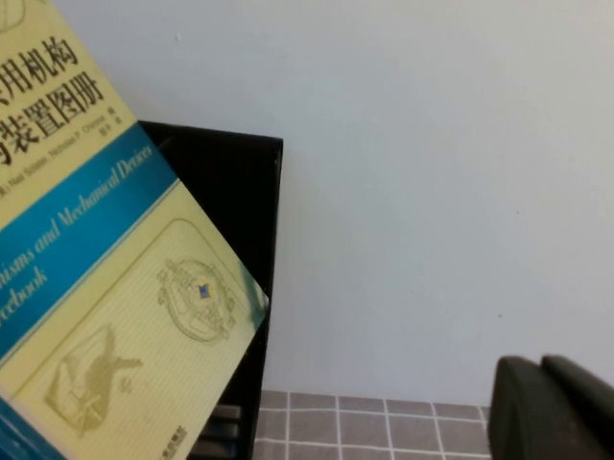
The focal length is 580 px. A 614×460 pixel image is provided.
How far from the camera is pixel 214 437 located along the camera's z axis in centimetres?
50.2

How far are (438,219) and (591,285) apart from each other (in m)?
0.148

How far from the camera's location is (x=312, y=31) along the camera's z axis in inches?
15.82

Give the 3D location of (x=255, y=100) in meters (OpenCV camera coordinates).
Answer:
(-0.036, -0.103, 0.422)

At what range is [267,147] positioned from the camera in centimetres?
42.0

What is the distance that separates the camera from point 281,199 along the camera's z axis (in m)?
0.461

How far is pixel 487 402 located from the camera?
0.567 metres

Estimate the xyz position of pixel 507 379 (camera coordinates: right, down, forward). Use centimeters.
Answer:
(3.7, 2.6, 10.9)

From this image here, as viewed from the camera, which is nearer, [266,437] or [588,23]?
[588,23]

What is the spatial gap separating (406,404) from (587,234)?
0.227 meters

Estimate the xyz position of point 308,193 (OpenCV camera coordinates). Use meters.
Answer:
(0.002, -0.039, 0.458)

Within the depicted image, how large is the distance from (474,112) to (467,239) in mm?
106

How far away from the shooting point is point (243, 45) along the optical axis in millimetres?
405

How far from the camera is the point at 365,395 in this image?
0.565 meters

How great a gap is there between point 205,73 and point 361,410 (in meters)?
0.335

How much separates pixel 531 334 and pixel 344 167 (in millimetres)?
235

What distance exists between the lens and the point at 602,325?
51.8 centimetres

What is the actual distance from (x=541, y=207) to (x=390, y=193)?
119 millimetres

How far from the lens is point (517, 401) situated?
99mm
